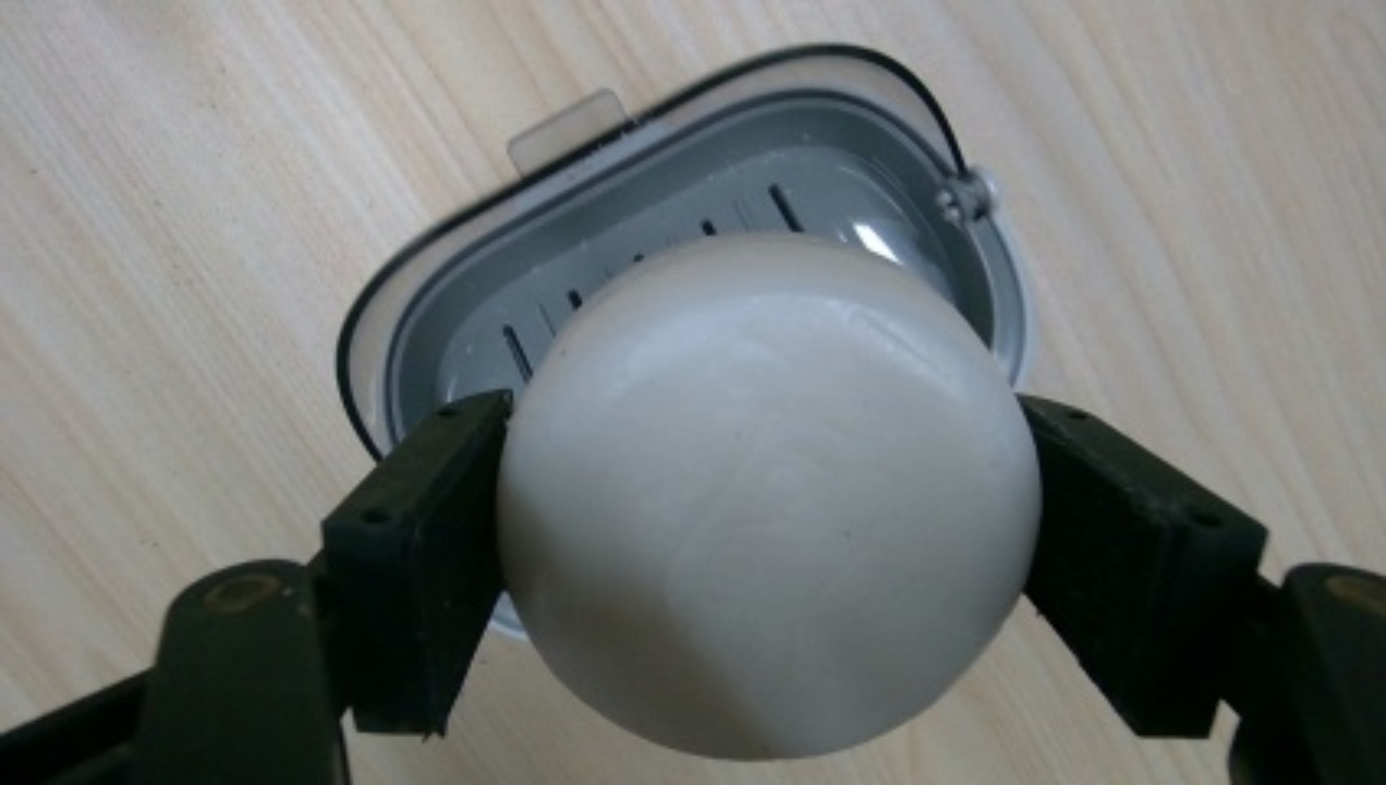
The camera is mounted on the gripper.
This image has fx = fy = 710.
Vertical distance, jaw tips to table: 7.3 cm
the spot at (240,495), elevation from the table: 0.0 cm
